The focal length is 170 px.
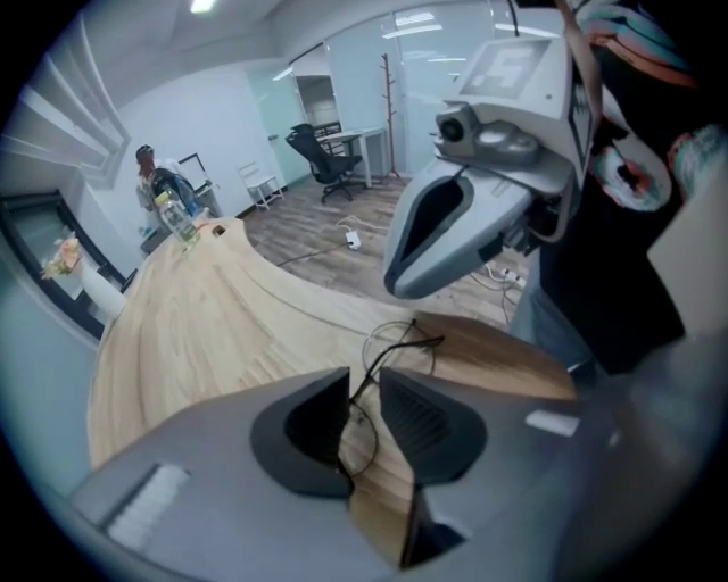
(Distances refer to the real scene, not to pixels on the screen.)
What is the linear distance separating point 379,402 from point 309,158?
2.287m

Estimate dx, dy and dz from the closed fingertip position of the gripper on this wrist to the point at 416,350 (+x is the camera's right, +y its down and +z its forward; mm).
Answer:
(41, 9, 45)

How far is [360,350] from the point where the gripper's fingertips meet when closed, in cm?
5.5

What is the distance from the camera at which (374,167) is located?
95.10 inches

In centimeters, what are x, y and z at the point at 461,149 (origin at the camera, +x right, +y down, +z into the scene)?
(6.8, -9.7, 9.3)

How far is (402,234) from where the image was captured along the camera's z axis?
0.394ft

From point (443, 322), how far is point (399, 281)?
0.301 ft

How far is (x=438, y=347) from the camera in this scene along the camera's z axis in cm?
15.3

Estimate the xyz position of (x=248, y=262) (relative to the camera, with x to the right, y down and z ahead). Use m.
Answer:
(-0.226, -0.047, 0.291)

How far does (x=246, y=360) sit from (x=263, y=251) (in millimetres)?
1890

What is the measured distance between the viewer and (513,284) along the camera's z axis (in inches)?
41.96

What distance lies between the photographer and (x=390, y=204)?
1.942 m

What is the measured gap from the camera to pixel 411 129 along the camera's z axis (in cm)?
185.4

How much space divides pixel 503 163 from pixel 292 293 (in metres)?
0.250

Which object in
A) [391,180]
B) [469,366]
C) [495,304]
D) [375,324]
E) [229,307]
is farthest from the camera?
[391,180]

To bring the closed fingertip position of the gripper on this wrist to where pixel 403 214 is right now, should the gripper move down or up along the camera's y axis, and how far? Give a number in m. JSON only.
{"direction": "up", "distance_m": 0.110}

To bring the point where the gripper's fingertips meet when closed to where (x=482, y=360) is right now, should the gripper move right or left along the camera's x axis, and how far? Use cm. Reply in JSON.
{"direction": "right", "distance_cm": 10.2}

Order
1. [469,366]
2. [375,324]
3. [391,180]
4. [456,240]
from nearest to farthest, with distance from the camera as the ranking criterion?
[456,240], [469,366], [375,324], [391,180]

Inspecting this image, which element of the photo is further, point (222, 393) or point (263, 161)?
point (263, 161)

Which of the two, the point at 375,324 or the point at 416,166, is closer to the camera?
the point at 375,324

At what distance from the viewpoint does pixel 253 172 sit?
229.9 centimetres

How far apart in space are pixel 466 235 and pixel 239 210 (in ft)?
11.313

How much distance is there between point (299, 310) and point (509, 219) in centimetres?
21.5

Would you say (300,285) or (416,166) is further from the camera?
(416,166)

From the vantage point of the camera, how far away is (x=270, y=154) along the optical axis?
236.9 cm

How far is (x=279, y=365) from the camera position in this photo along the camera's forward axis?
0.162 meters

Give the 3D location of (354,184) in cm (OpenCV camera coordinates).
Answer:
(-17.4, -151.2, 233.3)
